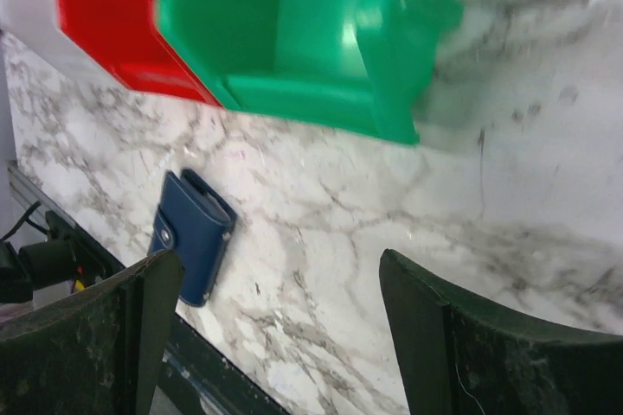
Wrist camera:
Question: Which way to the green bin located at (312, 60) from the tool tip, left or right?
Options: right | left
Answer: right

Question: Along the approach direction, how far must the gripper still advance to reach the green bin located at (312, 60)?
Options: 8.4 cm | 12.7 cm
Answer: 12.7 cm

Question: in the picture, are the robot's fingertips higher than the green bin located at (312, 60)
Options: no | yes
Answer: no

